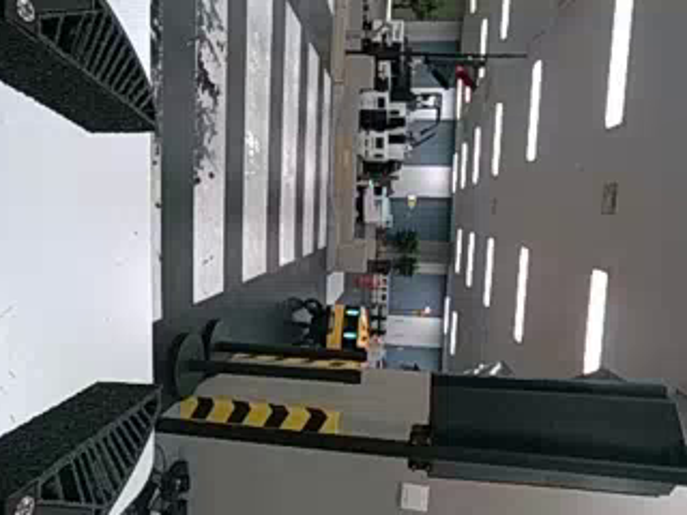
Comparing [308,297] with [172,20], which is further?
[308,297]

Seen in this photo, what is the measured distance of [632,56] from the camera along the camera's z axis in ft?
11.577

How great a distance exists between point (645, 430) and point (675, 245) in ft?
6.391

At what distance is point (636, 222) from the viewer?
3.325 meters

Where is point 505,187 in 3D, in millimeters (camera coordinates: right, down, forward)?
(2602, -1127, 7558)

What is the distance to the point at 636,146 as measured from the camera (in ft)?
11.091

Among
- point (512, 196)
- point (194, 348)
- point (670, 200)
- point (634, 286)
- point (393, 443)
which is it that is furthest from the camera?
point (512, 196)

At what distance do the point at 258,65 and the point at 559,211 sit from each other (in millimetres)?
3460

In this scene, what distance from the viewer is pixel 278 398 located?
2352mm

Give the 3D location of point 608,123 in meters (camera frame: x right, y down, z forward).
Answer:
(2.137, -1.086, 3.784)

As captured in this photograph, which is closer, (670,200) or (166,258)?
(166,258)

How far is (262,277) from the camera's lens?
359.4cm

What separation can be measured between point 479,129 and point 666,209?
24.455 feet

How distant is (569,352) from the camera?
4425mm

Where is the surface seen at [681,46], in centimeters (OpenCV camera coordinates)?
(209.4, -131.4, 290.8)

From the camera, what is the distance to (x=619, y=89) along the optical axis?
367.4 cm

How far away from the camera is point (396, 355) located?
47.576 ft

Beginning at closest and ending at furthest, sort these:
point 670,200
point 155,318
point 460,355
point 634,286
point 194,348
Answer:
1. point 155,318
2. point 194,348
3. point 670,200
4. point 634,286
5. point 460,355

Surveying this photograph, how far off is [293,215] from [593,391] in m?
3.336

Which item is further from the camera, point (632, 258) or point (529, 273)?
point (529, 273)

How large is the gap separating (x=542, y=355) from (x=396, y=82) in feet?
20.957

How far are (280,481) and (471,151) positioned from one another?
10.009 metres

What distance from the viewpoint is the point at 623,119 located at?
11.820 feet
